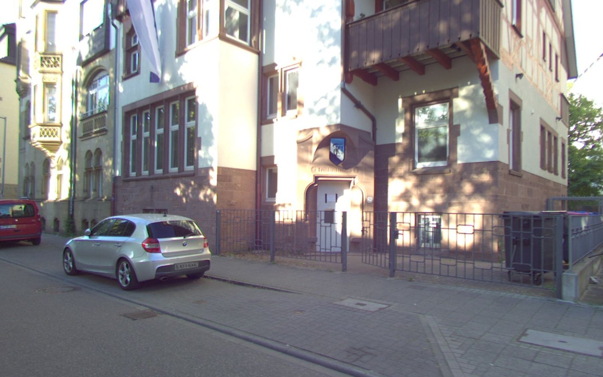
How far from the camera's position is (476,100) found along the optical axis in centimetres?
1031

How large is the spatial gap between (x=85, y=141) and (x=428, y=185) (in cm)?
1530

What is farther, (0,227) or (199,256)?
(0,227)

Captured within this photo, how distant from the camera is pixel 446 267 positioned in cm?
871

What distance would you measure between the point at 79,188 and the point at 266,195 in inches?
418

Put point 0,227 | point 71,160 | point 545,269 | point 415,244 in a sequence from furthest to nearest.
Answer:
1. point 71,160
2. point 0,227
3. point 415,244
4. point 545,269

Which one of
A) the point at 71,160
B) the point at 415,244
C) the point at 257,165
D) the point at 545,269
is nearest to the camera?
the point at 545,269

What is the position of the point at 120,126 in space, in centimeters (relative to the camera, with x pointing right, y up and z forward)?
(-723, 239, 1589)

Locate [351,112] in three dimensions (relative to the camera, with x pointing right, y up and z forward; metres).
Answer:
(1.43, 2.11, 11.42)

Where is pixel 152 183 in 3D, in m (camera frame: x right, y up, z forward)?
(-5.27, 0.15, 14.05)

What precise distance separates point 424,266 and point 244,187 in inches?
240

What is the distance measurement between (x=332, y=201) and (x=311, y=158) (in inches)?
56.8

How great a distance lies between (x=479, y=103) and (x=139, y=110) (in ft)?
38.8

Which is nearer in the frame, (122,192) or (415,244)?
(415,244)

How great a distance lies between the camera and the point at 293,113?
39.3 ft

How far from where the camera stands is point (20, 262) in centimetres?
1110

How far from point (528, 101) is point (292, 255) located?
8.92 m

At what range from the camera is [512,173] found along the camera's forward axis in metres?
10.8

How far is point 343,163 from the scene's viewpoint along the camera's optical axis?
11586 mm

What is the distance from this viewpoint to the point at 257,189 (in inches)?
506

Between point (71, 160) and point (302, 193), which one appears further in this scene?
point (71, 160)

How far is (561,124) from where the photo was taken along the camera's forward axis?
17431 mm

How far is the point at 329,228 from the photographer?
11884mm
